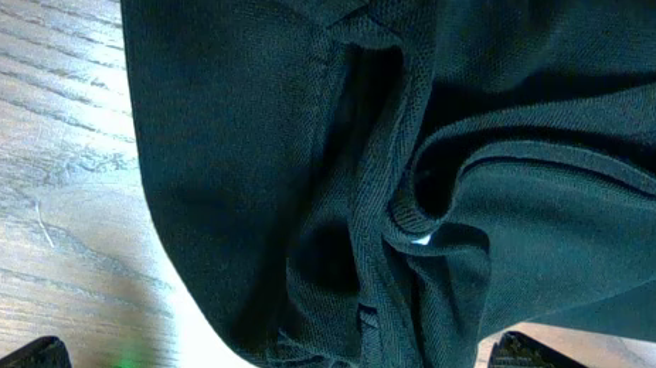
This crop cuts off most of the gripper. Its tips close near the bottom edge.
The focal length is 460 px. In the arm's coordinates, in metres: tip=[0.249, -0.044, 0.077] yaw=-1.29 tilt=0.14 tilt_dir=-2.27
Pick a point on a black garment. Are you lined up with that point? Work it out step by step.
Black garment: pixel (396, 146)
Spot straight below the gripper: (262, 172)
Offset right in the picture ≈ 0.038 m
Offset up in the picture ≈ 0.020 m
Picture right, in the arm's axes = (cos(yaw), sin(yaw)) = (cos(-1.29), sin(-1.29)) = (0.277, -0.961)
Picture up, in the arm's axes = (-sin(yaw), cos(yaw)) = (0.961, 0.277)
Move = offset right · picture right + offset up · picture up = 0.038 · (0.277, -0.961) + 0.020 · (0.961, 0.277) = (0.030, -0.031) m
Goal = tip + move = (0.249, -0.044) + (0.030, -0.031) = (0.279, -0.075) m
Distance to move = √(0.030² + (-0.031)²) = 0.043 m
Lined up (within 0.02 m)? 0.043 ≥ 0.02, so no
